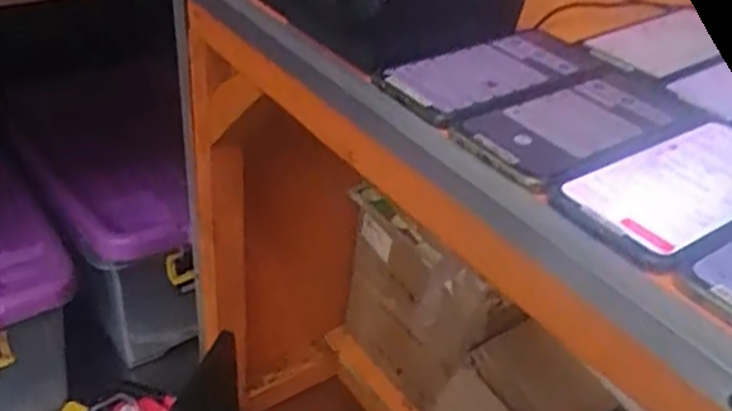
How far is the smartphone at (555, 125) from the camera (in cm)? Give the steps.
Opposite edges: (449, 133), (691, 112)
Actual size across the line of sight ≈ 15.8 cm
Size in the image = √((691 - 449)² + (133 - 112)²) = 243 px
Focal length ≈ 750 px
Distance = focal length × actual size / size in the image = 750 × 15.8 / 243 = 48.8 cm
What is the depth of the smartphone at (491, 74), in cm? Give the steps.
Opposite edges: (399, 102), (583, 51)
Actual size across the line of sight ≈ 13.7 cm
Size in the image = √((583 - 399)² + (102 - 51)²) = 191 px
Distance = focal length × actual size / size in the image = 750 × 13.7 / 191 = 53.8 cm
